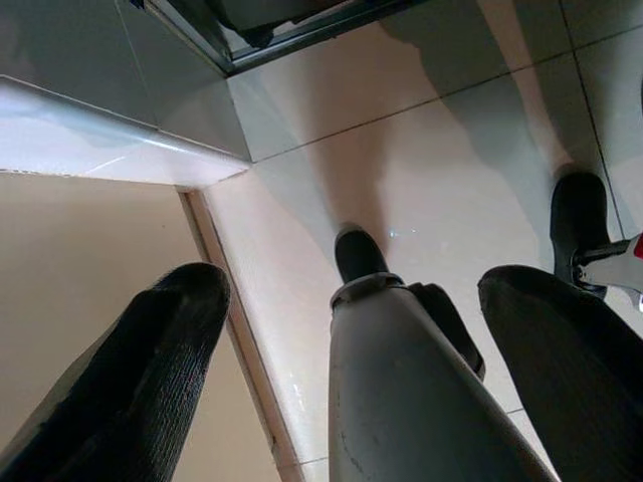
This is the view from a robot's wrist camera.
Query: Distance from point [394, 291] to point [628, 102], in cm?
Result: around 52.0 centimeters
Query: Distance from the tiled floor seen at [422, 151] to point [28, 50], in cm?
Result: around 49.0 centimeters
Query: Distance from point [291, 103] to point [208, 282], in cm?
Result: around 55.8 centimeters
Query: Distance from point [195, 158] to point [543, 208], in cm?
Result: around 48.3 centimeters
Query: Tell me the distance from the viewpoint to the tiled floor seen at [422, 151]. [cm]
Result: around 59.6 centimeters
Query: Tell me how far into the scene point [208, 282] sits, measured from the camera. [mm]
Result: around 90 millimeters
